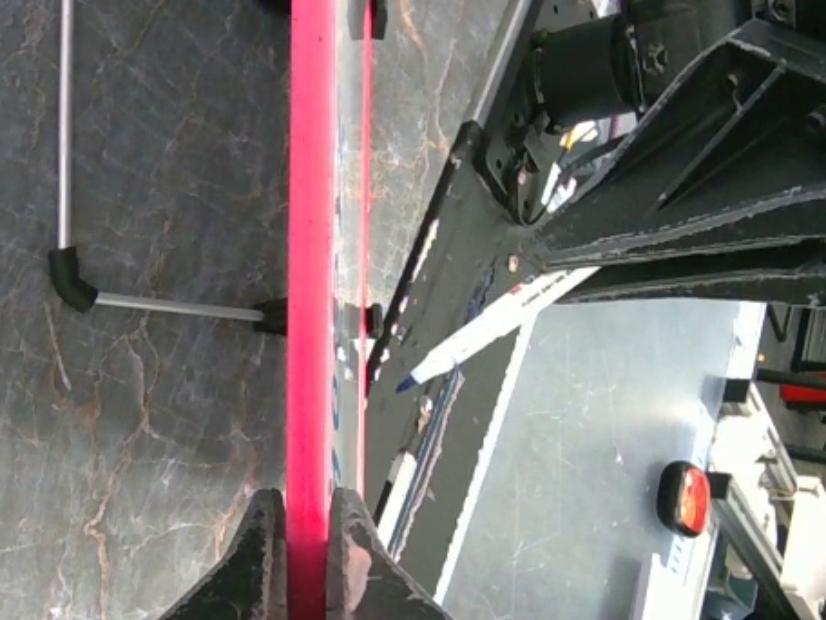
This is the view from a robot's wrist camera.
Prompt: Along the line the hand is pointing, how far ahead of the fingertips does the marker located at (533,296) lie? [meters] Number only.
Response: 0.093

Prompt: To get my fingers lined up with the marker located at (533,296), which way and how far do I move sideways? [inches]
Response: 2.6 right

